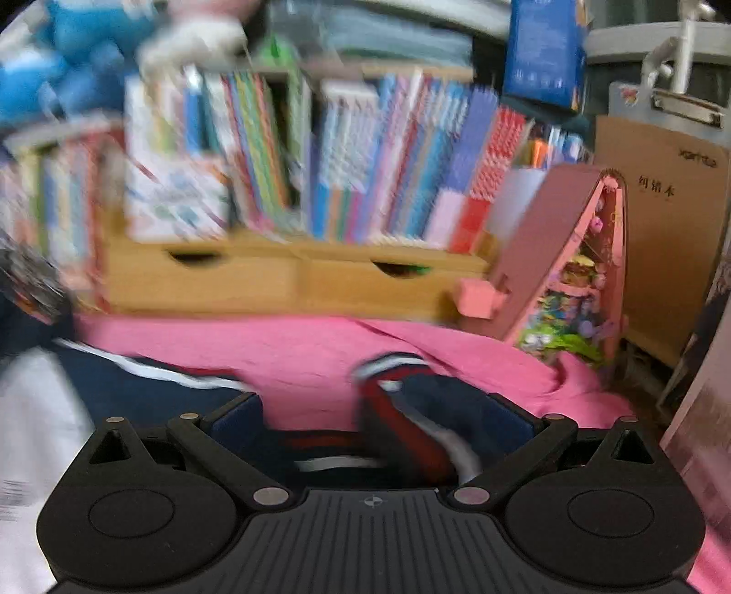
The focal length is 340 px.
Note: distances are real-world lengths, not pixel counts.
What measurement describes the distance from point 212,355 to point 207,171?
0.634 feet

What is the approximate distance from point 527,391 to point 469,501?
0.884 feet

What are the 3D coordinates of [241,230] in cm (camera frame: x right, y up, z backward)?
(-15.4, 10.0, -37.3)

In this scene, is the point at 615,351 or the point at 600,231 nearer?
the point at 600,231

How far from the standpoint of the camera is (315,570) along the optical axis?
0.125ft

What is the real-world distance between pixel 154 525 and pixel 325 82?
415 mm

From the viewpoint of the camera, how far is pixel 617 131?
0.885 feet

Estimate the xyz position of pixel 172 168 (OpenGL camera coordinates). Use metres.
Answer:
(-0.212, 0.156, -0.294)

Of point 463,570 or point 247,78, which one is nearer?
point 463,570

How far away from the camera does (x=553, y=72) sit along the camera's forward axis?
0.312 meters

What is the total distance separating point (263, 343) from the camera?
1.086ft

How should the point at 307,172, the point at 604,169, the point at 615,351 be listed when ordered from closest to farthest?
the point at 604,169 < the point at 615,351 < the point at 307,172

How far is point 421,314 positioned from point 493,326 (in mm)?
105

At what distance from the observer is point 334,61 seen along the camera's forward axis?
0.326 metres

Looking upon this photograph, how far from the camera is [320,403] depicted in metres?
0.270

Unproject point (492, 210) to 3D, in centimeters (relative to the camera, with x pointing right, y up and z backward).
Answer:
(15.4, 13.5, -40.9)

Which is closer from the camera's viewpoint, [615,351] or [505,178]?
[615,351]

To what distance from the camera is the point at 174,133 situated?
0.323 m

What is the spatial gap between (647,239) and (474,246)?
0.227 m

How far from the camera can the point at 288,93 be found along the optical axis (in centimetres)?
34.2

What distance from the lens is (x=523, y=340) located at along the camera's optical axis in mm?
309

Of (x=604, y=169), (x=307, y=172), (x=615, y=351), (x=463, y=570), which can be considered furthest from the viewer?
(x=307, y=172)

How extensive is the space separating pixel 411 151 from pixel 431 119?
0.163 ft
